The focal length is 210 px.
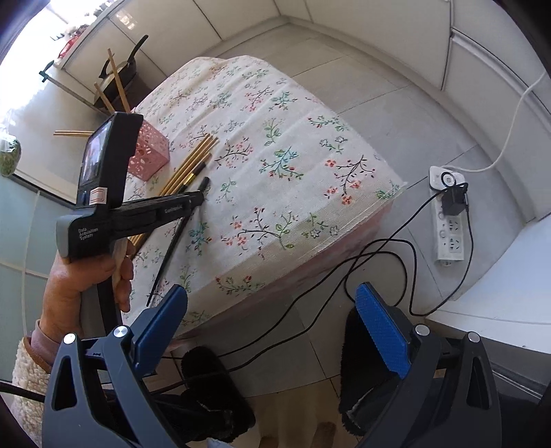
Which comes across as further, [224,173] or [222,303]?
[224,173]

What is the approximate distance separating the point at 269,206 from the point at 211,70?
39.6 cm

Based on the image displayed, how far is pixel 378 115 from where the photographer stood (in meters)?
0.485

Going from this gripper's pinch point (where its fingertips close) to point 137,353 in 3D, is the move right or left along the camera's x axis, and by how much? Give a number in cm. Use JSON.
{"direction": "left", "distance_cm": 5.1}

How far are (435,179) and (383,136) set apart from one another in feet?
0.619

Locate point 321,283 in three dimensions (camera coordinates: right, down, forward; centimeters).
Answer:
(10.4, 11.7, 42.9)

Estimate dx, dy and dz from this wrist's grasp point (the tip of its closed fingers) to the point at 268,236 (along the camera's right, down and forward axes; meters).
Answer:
(-0.004, -0.028, 0.079)

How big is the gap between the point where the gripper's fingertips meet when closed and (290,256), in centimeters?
7.4

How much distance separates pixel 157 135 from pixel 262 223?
26.8 centimetres

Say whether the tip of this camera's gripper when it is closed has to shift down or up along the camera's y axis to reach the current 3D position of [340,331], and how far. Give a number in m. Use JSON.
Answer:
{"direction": "down", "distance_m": 0.176}

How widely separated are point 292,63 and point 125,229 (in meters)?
0.908

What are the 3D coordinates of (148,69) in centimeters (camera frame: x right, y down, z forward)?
(-73.1, -93.7, 83.1)

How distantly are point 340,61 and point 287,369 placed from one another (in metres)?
1.012

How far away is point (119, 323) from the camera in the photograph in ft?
0.477

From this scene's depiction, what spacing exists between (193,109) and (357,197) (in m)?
0.348

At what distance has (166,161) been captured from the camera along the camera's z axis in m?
0.316

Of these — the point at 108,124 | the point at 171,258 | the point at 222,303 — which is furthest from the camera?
the point at 171,258

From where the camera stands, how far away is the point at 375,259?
15.78 inches

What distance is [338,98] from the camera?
552 millimetres

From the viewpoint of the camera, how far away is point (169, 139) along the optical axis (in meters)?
0.343

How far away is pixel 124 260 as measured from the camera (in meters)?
0.158

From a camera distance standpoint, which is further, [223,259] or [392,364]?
[223,259]

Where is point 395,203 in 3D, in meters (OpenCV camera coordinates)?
(0.274, -0.055, 0.414)

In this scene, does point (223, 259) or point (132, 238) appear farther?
point (132, 238)

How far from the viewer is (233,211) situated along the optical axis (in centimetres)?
23.6

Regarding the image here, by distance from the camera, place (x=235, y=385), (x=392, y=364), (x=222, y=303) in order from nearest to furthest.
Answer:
(x=392, y=364) < (x=222, y=303) < (x=235, y=385)

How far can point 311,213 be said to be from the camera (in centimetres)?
19.9
